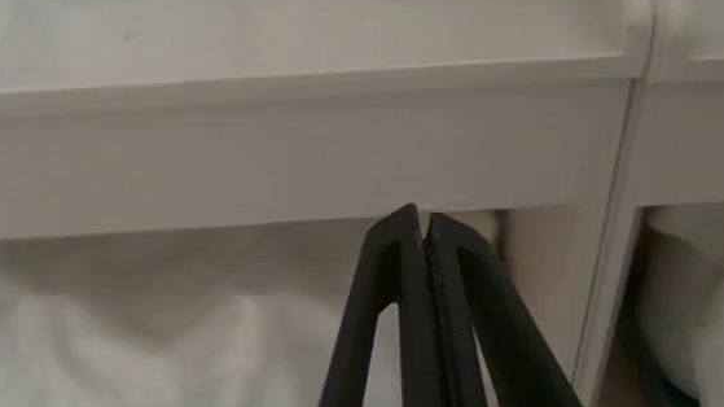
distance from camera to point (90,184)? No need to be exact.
approx. 19in
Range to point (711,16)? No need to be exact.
approx. 19in
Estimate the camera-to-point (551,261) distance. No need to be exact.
approx. 24in
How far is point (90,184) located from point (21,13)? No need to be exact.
approx. 5in
